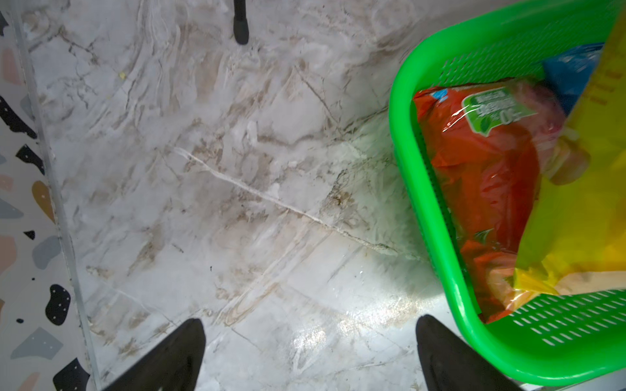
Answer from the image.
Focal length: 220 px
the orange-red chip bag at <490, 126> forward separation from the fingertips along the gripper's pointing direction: 134mm.
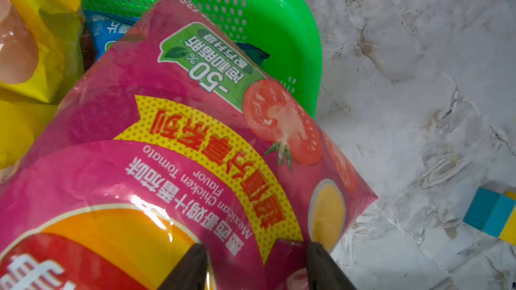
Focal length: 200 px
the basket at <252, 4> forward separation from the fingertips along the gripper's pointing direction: 134mm.
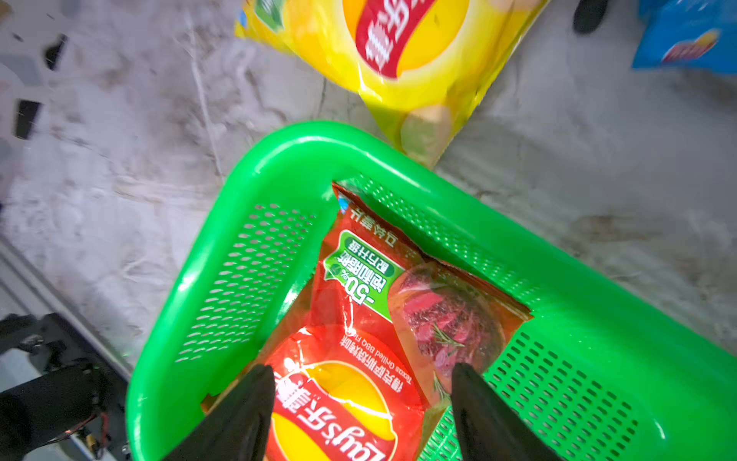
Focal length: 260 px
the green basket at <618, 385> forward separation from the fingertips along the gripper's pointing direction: 61mm.
